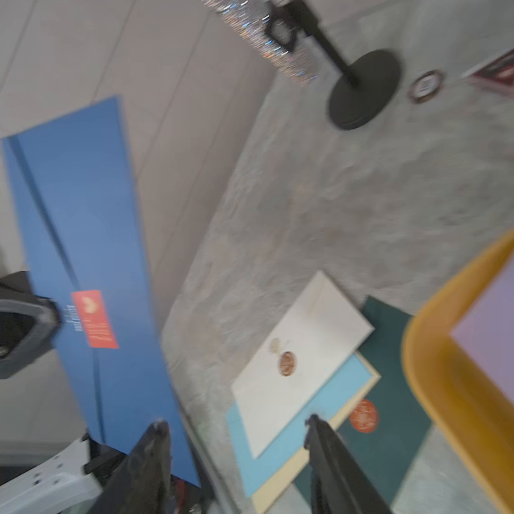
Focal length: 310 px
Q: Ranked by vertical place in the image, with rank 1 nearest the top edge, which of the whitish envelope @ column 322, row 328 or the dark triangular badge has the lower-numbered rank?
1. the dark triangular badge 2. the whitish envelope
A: 1
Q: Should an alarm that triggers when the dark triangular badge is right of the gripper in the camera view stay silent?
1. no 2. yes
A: 1
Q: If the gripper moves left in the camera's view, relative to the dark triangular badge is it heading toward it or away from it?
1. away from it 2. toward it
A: 1
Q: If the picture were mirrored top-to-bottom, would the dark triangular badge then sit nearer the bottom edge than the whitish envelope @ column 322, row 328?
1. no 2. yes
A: 2
